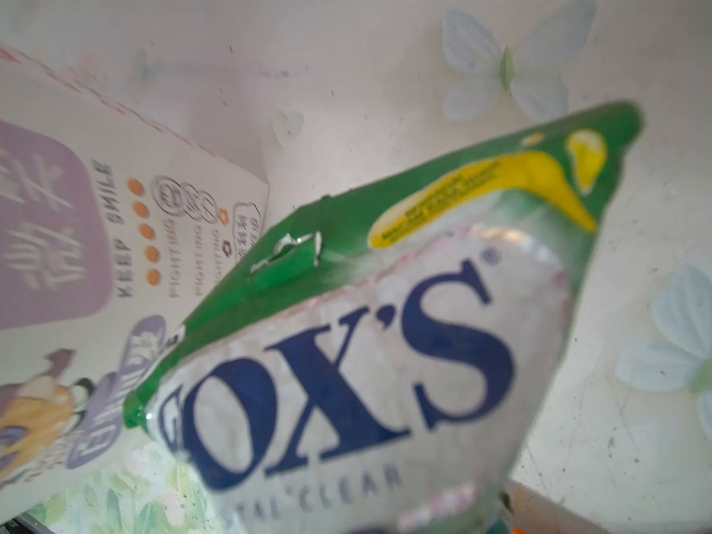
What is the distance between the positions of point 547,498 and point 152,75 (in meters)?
0.53

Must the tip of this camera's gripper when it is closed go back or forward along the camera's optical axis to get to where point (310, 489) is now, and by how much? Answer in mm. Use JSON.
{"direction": "back", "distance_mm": 42}

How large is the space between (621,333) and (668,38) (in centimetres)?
18.7

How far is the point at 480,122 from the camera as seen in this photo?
24.6 centimetres

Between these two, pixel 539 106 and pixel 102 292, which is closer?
pixel 102 292

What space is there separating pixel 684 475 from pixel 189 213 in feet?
1.22

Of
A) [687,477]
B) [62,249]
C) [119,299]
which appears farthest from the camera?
[687,477]

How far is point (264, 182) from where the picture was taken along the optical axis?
288 millimetres

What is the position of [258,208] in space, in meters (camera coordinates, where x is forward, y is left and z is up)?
(0.270, 0.090, 0.049)

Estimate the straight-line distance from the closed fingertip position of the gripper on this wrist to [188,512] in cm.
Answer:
35.2

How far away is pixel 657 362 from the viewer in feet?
0.71

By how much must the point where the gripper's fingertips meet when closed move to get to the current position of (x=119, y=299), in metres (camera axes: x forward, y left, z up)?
(0.055, 0.119, 0.038)

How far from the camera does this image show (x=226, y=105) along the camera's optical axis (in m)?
0.30

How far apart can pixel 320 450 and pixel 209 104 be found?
0.35 meters

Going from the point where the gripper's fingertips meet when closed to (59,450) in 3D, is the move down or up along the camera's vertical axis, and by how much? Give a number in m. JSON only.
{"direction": "down", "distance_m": 0.032}

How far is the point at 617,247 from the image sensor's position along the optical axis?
0.22 metres

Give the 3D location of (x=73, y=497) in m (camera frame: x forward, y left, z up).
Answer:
(0.362, 0.377, -0.285)

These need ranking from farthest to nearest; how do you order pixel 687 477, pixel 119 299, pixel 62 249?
pixel 687 477, pixel 119 299, pixel 62 249

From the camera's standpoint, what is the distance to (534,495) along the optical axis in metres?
0.23

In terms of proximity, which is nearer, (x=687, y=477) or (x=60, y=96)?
(x=60, y=96)

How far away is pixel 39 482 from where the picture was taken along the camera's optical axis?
13.6 centimetres

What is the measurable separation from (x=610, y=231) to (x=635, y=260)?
25mm

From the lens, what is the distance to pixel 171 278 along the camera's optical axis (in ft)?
0.58

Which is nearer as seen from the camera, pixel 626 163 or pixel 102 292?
pixel 102 292

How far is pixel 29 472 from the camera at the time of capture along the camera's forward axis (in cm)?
12.9

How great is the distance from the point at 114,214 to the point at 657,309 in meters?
0.34

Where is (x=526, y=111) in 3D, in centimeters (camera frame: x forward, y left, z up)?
(23.9, -12.7, 10.9)
